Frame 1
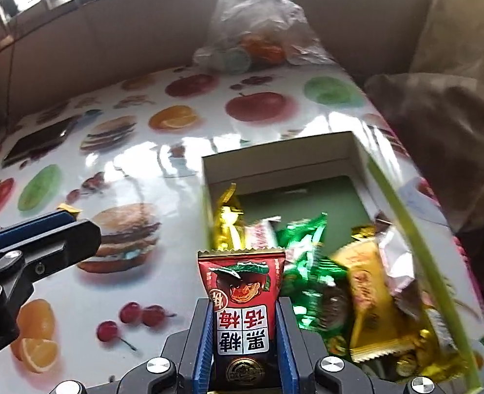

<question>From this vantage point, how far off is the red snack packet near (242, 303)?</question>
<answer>~4.4 inches</answer>
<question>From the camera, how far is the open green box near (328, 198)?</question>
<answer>~10.2 inches</answer>
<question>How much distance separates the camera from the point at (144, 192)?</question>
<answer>~12.1 inches</answer>
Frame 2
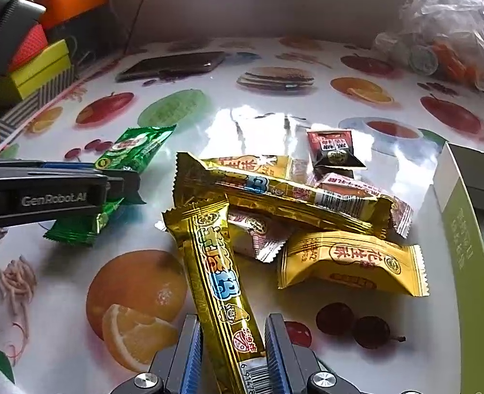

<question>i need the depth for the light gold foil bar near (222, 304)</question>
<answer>~4.5 inches</answer>
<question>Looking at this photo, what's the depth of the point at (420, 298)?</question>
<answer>~5.3 inches</answer>
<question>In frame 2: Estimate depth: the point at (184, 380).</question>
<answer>~2.9 inches</answer>
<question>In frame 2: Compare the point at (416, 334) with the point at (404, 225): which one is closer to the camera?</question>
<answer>the point at (416, 334)</answer>
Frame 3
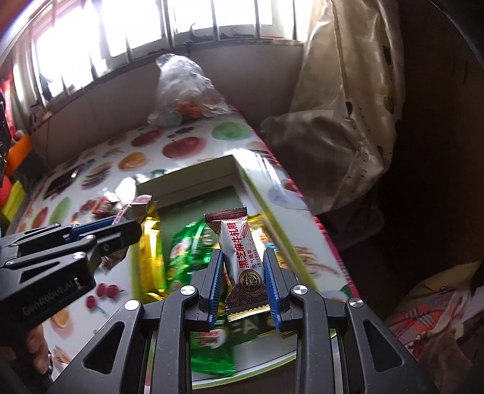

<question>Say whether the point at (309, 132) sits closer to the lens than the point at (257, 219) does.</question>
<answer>no</answer>
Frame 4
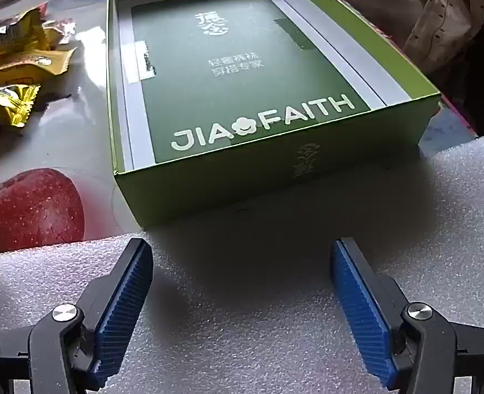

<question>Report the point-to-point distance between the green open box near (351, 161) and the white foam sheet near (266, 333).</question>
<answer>~3.3 inches</answer>
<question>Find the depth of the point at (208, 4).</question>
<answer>~9.8 inches</answer>
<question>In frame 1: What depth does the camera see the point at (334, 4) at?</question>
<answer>~20.0 inches</answer>
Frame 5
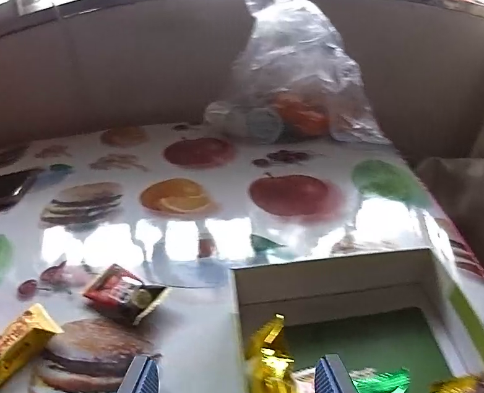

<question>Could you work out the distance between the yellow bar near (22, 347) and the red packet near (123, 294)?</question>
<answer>~3.3 inches</answer>
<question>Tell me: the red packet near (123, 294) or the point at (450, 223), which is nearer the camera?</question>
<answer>the red packet near (123, 294)</answer>
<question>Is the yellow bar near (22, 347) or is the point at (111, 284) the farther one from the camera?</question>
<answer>the point at (111, 284)</answer>
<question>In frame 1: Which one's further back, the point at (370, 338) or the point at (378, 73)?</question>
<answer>the point at (378, 73)</answer>
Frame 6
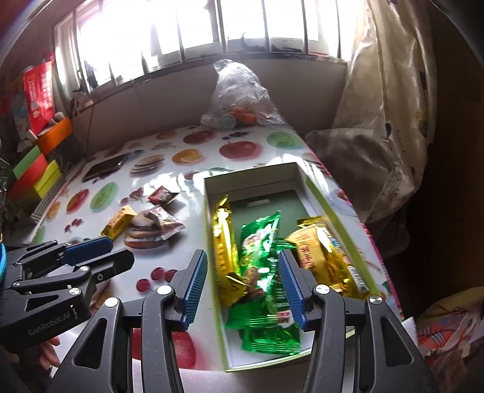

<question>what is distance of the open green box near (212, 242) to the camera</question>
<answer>~7.8 inches</answer>
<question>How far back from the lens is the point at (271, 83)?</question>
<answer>~20.4 inches</answer>
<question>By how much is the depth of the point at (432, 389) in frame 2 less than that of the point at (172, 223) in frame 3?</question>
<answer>4.8 inches</answer>
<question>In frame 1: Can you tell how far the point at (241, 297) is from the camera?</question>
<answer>~4.5 inches</answer>
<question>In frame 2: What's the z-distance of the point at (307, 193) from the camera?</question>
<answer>~6.3 inches</answer>
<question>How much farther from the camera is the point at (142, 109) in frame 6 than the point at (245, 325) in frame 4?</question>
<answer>16.1 inches</answer>
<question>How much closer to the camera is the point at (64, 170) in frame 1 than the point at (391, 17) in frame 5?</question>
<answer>6.4 inches</answer>
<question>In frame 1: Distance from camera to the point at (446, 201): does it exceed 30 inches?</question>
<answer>no</answer>
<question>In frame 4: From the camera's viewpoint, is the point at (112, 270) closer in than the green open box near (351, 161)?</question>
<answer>yes</answer>
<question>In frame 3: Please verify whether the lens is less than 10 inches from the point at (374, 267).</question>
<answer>no</answer>
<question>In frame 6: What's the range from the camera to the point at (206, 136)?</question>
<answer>~18.8 inches</answer>
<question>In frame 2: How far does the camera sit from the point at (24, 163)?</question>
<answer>~6.3 inches</answer>
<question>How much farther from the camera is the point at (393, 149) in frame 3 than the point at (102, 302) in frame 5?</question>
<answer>5.1 inches</answer>
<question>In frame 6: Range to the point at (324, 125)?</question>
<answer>~24.0 inches</answer>
